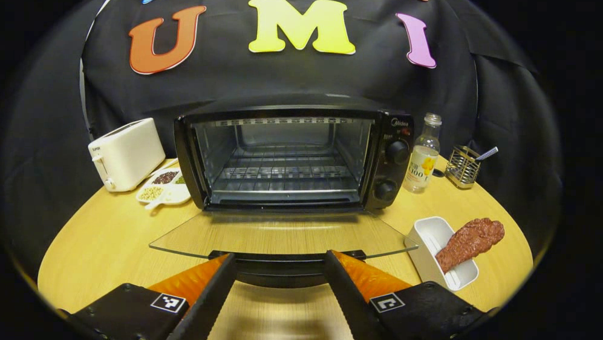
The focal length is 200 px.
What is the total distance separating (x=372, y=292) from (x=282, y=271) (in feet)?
0.270

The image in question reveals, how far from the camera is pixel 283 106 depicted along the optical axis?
21.2 centimetres

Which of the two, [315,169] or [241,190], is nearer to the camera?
[241,190]

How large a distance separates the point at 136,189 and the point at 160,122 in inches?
10.73

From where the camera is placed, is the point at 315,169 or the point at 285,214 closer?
the point at 285,214

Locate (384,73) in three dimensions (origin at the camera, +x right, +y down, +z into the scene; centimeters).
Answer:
(28.0, -35.8, 51.6)

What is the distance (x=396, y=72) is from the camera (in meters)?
0.517

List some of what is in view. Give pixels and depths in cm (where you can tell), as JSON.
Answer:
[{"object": "wire holder", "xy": [464, 165]}, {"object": "black electric oven", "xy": [285, 153], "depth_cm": 41.7}, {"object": "white toaster", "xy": [125, 153], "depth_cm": 30.5}, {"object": "small bottle", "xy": [421, 156], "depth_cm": 32.2}, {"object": "white tray", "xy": [426, 243], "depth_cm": 18.6}]

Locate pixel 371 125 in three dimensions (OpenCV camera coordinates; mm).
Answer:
(89, -63, 228)

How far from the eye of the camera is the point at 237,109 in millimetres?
208

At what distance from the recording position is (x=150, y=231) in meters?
0.241

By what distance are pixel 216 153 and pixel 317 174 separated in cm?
18.7

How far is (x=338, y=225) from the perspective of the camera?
0.949 feet

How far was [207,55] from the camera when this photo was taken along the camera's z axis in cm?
42.9

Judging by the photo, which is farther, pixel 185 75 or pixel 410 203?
pixel 185 75

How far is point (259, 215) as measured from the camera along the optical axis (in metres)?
0.294

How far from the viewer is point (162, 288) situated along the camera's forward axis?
67 mm

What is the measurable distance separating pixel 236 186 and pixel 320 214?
14.8 centimetres
